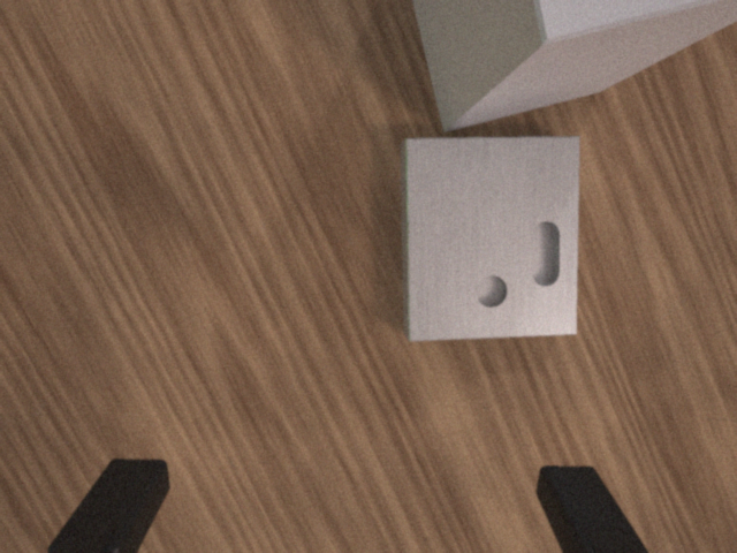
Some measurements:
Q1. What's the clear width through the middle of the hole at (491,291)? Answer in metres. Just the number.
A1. 0.01

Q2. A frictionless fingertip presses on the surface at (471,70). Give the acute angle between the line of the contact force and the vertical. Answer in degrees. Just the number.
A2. 90

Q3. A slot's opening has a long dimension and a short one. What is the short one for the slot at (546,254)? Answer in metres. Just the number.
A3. 0.01

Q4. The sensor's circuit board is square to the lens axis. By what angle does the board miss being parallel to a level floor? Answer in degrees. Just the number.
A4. 7

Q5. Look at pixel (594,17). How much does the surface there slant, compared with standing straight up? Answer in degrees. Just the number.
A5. 90

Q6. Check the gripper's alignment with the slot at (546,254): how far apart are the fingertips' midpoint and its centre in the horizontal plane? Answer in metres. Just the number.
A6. 0.08

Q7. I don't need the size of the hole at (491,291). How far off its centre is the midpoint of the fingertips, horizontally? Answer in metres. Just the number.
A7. 0.06

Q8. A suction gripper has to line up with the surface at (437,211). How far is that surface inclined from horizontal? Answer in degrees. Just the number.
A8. 0

